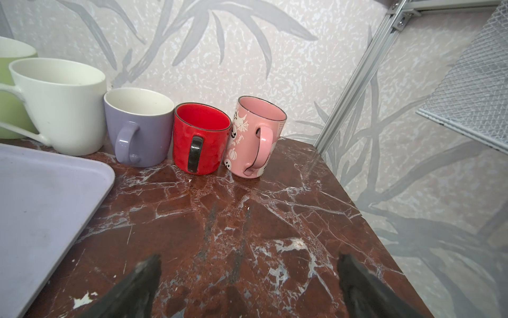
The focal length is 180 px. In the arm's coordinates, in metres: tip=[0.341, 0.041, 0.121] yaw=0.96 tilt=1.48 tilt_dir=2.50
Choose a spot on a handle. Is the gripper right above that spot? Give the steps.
Handle: pixel (127, 159)
Going straight down, the gripper lands: below the picture
Error right in the picture ≈ -0.132 m
Error up in the picture ≈ 0.135 m
Picture right, in the arm's axes = (cos(yaw), sin(yaw)) = (cos(0.96), sin(0.96)) = (0.574, 0.819)
Picture up, in the arm's axes = (-sin(yaw), cos(yaw)) = (-0.819, 0.574)
Move = error right × picture right + error up × picture up = -0.132 × (0.574, 0.819) + 0.135 × (-0.819, 0.574) = (-0.186, -0.031) m
Goal = tip + move = (0.341, 0.041) + (-0.186, -0.031) = (0.155, 0.010) m
Length of the move = √((-0.186)² + (-0.031)²) = 0.189 m
Lined up (within 0.02 m)? 0.189 ≥ 0.02, so no
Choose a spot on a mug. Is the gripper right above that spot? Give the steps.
Mug: pixel (260, 118)
Going straight down, the gripper lands: below the picture
Error right in the picture ≈ 0.022 m
Error up in the picture ≈ 0.199 m
Picture right, in the arm's axes = (cos(yaw), sin(yaw)) = (cos(0.96), sin(0.96)) = (0.574, 0.819)
Picture up, in the arm's axes = (-sin(yaw), cos(yaw)) = (-0.819, 0.574)
Move = error right × picture right + error up × picture up = 0.022 × (0.574, 0.819) + 0.199 × (-0.819, 0.574) = (-0.150, 0.132) m
Goal = tip + move = (0.341, 0.041) + (-0.150, 0.132) = (0.191, 0.173) m
Length of the move = √((-0.150)² + 0.132²) = 0.200 m
Lined up (within 0.02 m)? 0.200 ≥ 0.02, so no
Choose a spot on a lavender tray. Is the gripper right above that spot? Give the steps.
Lavender tray: pixel (55, 188)
Going straight down, the gripper lands: below the picture
Error right in the picture ≈ -0.201 m
Error up in the picture ≈ 0.109 m
Picture right, in the arm's axes = (cos(yaw), sin(yaw)) = (cos(0.96), sin(0.96)) = (0.574, 0.819)
Picture up, in the arm's axes = (-sin(yaw), cos(yaw)) = (-0.819, 0.574)
Move = error right × picture right + error up × picture up = -0.201 × (0.574, 0.819) + 0.109 × (-0.819, 0.574) = (-0.205, -0.102) m
Goal = tip + move = (0.341, 0.041) + (-0.205, -0.102) = (0.136, -0.061) m
Length of the move = √((-0.205)² + (-0.102)²) = 0.229 m
Lined up (within 0.02 m)? 0.229 ≥ 0.02, so no
